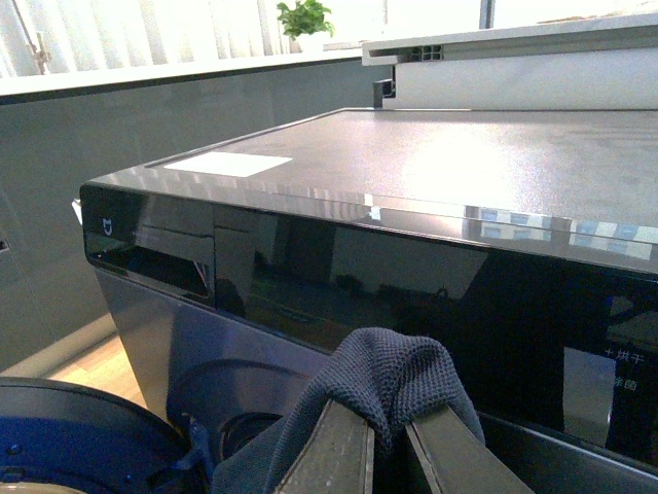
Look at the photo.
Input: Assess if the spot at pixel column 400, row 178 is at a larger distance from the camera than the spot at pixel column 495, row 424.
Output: yes
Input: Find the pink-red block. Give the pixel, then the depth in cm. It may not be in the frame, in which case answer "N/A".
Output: N/A
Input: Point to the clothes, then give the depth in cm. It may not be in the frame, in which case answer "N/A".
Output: column 385, row 372, 8 cm
